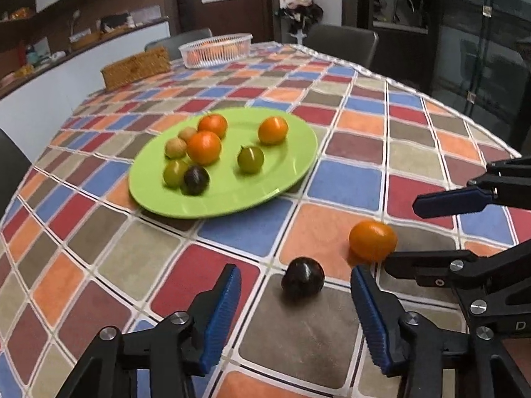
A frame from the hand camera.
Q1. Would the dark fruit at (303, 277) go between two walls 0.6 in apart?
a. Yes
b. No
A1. b

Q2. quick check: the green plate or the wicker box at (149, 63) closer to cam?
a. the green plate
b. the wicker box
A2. a

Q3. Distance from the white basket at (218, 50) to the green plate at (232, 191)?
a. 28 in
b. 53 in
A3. a

